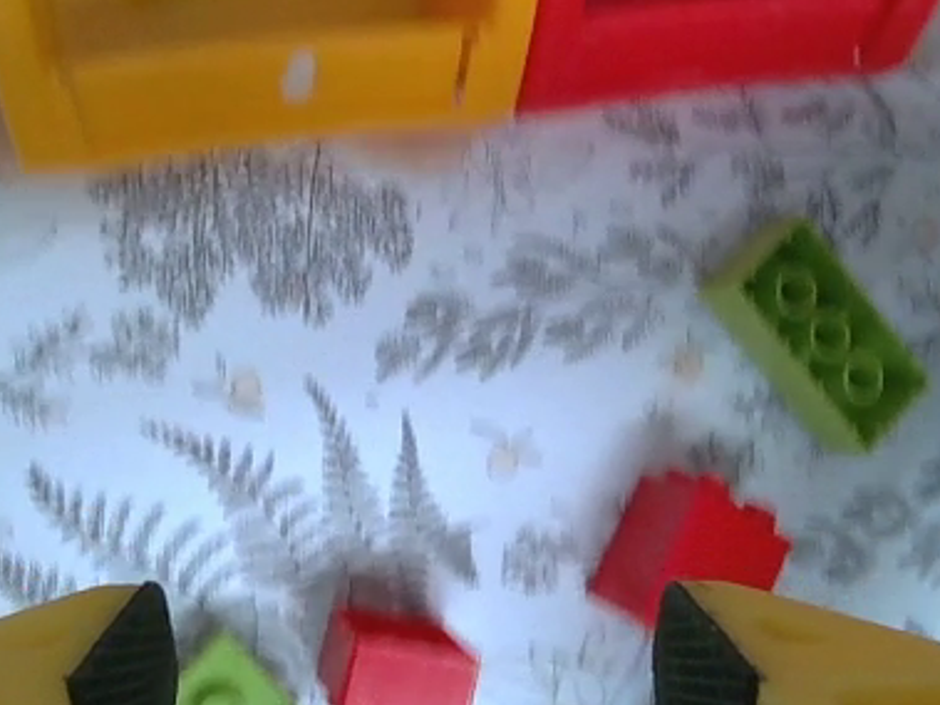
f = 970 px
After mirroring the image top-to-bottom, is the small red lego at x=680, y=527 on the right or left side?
right
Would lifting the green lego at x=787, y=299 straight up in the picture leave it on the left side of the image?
no
